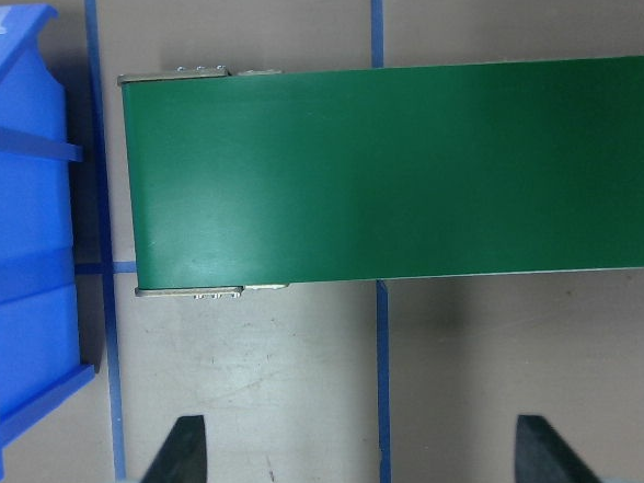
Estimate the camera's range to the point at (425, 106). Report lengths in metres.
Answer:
The point at (425, 106) sits about 0.358 m away.
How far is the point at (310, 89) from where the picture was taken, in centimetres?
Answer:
35.8 cm or so.
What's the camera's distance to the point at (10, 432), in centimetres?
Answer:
Approximately 33.1 cm.
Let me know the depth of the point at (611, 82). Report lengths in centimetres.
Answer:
35.4 cm or so.
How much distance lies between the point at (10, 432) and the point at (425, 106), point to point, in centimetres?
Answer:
The distance is about 35.4 cm.
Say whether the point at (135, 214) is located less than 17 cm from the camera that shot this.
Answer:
no
